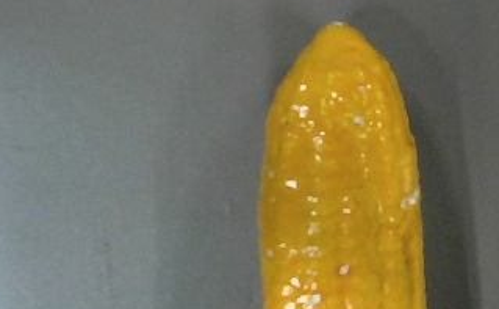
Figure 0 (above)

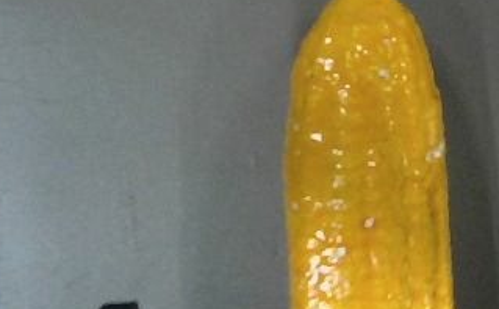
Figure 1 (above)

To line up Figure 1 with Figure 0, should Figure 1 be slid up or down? down
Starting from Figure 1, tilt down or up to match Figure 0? up
